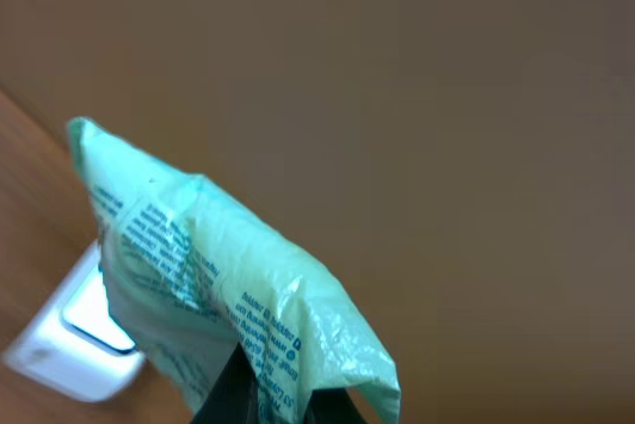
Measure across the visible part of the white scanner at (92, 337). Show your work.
Physical size ≈ 9.8 cm
Opposite edges: (48, 301), (137, 373)
Apparent size = sqrt((137 - 48)^2 + (373 - 301)^2) = 114 px
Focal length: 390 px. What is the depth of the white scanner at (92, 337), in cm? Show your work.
Depth = focal length * physical size / apparent size = 390 * 9.8 / 114 = 33.5 cm
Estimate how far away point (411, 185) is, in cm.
37.4
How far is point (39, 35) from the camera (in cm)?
40.1
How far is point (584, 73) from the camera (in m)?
0.28
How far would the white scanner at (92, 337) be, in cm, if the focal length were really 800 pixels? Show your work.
Depth = focal length * physical size / apparent size = 800 * 9.8 / 114 = 68.8 cm
